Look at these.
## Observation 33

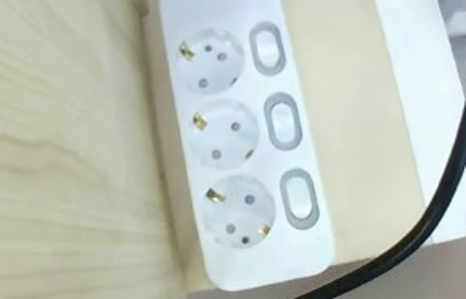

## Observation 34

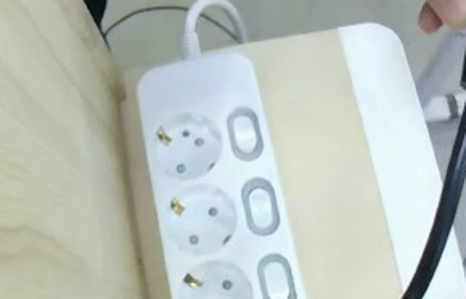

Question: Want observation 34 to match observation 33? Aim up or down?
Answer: down

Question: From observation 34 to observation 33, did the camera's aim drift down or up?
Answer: down

